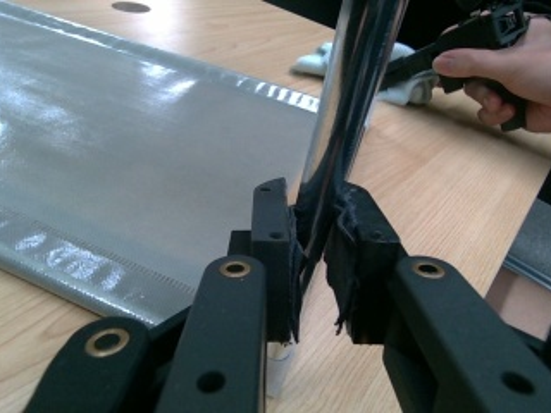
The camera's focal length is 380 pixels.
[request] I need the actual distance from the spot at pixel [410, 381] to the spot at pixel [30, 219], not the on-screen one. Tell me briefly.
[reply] ~0.196m
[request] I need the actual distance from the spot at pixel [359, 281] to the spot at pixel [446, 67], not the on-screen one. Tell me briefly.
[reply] ~0.313m
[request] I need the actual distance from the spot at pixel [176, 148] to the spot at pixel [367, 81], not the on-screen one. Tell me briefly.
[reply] ~0.204m
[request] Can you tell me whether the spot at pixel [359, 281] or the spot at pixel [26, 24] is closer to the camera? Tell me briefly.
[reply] Looks like the spot at pixel [359, 281].
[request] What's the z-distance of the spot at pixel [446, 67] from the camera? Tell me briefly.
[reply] Estimated at 0.329m.
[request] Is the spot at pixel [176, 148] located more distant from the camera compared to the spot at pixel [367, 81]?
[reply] Yes
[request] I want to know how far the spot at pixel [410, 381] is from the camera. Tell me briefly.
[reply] Roughly 0.069m from the viewpoint.
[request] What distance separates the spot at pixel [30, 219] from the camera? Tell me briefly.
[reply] Around 0.190m.
